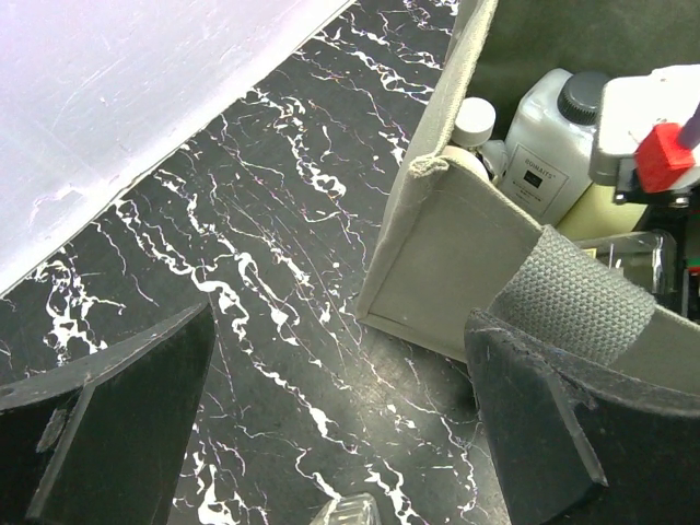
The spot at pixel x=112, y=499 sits 8.7 cm from the camera.
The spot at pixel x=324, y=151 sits 50.3 cm from the camera.
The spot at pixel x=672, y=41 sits 24.9 cm from the camera.
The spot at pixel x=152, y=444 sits 10.4 cm from the camera.
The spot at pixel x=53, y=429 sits 7.0 cm from the camera.
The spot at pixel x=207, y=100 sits 53.2 cm from the camera.
